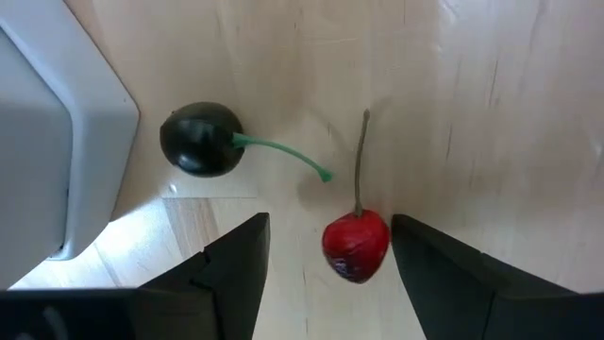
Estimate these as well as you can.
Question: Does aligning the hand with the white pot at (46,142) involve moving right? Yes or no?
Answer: no

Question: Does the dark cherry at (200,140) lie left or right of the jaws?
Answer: left

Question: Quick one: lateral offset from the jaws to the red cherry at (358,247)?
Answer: 8 millimeters to the right

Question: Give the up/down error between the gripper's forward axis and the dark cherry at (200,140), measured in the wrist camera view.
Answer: 32 millimeters up

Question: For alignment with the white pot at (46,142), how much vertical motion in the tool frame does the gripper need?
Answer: 34 millimeters up

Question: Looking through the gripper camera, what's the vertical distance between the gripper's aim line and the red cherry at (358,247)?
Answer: 4 millimeters down

